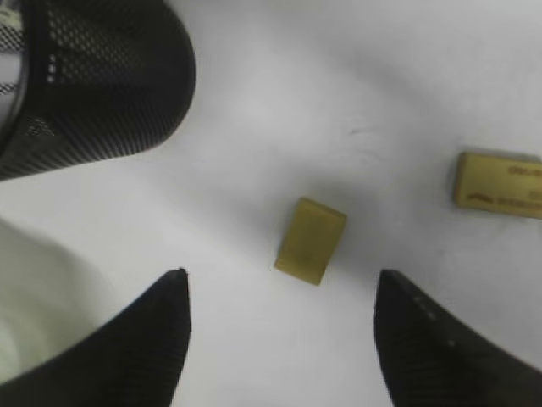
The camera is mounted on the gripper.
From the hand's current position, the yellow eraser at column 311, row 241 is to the right.
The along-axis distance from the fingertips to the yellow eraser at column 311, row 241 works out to 2.6 inches.
